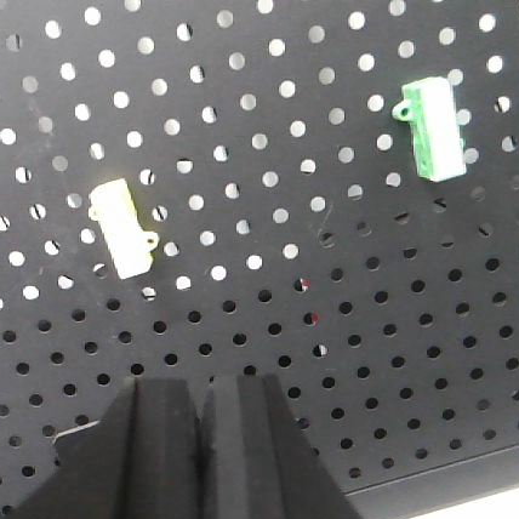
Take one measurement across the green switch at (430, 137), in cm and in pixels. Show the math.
True size ≈ 3.8 cm
Edge pixels: (418, 80), (439, 181)
Size in the image = √((439 - 418)² + (181 - 80)²) = 103 px
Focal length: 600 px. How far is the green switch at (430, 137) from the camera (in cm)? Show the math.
Depth = focal length × true size / size in the image = 600 × 3.8 / 103 = 22.1 cm
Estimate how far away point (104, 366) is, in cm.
26.1
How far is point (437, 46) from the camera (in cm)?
23.2
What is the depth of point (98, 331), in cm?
25.7
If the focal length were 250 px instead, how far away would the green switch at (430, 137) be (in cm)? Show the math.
Depth = focal length × true size / size in the image = 250 × 3.8 / 103 = 9.2 cm
